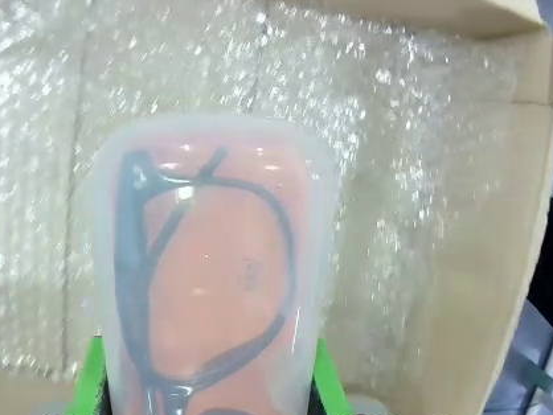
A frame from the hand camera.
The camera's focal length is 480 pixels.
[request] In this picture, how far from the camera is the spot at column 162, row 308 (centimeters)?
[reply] Close to 11.2 centimeters.
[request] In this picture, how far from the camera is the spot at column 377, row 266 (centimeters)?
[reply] Close to 29.8 centimeters.
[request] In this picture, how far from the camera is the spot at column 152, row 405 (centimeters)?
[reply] Close to 11.4 centimeters.
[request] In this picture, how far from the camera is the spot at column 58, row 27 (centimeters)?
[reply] Close to 23.2 centimeters.
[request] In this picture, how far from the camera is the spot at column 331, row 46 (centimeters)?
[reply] Close to 26.3 centimeters.
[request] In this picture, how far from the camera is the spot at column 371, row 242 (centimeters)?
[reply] Close to 29.4 centimeters.
